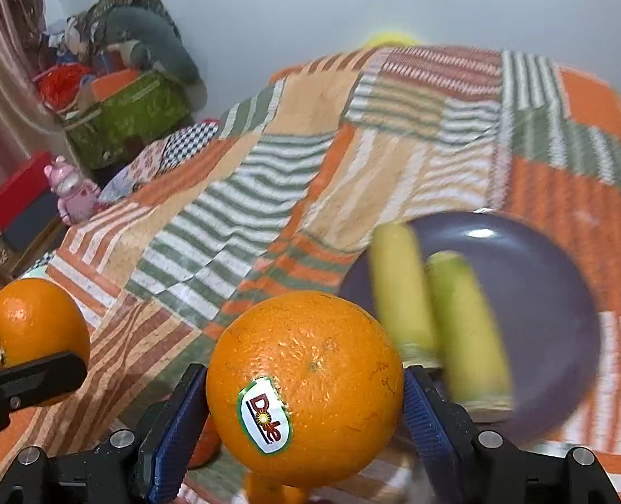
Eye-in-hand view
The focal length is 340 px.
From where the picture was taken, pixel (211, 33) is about 1.22 metres away.
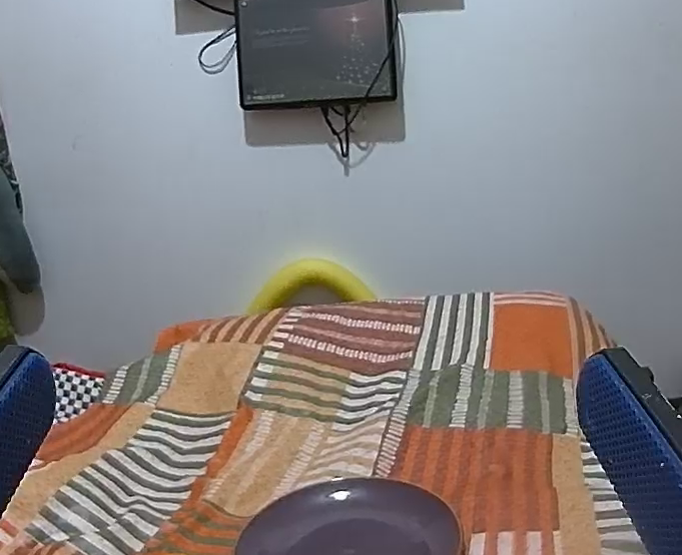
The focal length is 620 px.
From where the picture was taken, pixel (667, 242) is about 1.51 metres away.
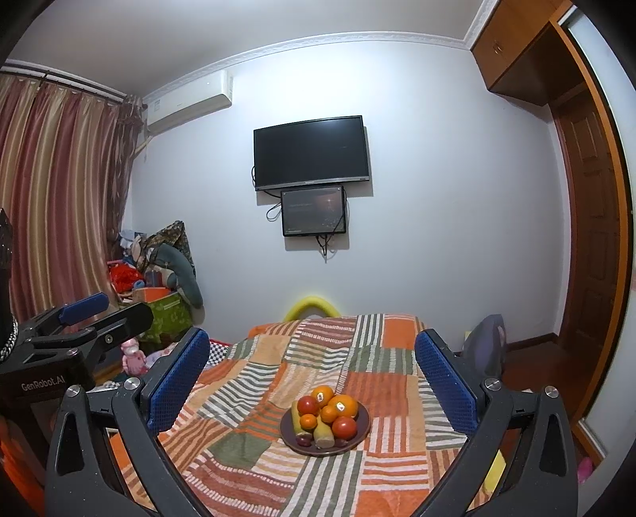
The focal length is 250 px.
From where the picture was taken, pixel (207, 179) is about 1.65 metres away.
